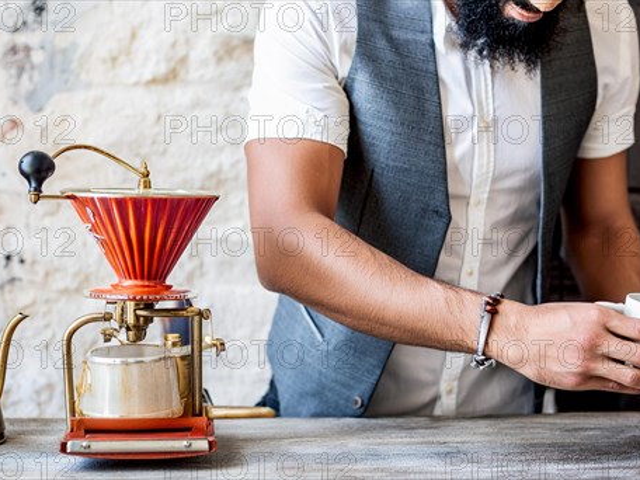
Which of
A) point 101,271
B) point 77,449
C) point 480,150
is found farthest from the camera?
point 101,271

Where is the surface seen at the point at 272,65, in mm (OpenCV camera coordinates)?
(-68, -254, 1430)

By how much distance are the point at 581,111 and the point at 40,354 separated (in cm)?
104

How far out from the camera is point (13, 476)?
3.35ft

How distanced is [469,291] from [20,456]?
58 cm

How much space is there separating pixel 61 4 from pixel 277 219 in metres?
0.70

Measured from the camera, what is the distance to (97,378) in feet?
3.55

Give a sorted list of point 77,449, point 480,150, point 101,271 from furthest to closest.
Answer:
point 101,271 > point 480,150 > point 77,449

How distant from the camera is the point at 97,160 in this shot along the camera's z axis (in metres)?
1.77

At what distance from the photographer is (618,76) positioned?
1.62 m

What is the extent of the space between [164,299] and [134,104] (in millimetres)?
775

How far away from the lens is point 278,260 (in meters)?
1.36

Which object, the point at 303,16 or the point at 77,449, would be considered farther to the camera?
the point at 303,16

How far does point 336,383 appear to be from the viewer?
1513 millimetres

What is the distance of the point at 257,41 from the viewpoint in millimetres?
1475

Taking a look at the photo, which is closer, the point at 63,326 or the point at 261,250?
the point at 261,250

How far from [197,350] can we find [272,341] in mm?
541

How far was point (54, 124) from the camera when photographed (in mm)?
1763

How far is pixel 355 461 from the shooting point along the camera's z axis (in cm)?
110

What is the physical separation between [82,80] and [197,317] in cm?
81

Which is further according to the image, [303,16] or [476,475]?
[303,16]

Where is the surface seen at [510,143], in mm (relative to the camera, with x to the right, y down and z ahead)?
(294, -149, 1531)

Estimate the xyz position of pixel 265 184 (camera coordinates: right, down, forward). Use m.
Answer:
(-0.08, -0.08, 1.38)
